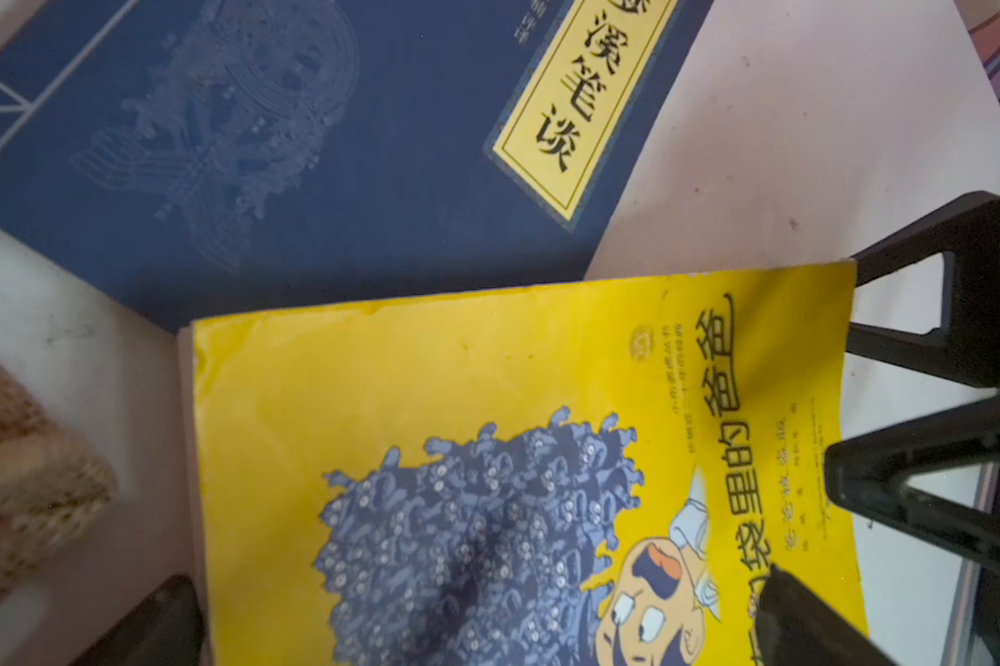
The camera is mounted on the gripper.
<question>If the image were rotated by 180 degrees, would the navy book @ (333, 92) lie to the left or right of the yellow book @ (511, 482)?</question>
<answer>Right.</answer>
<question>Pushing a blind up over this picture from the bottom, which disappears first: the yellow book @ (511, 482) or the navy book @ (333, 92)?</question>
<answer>The yellow book.</answer>
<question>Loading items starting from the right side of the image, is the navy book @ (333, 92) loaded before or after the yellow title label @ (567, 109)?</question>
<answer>After.</answer>
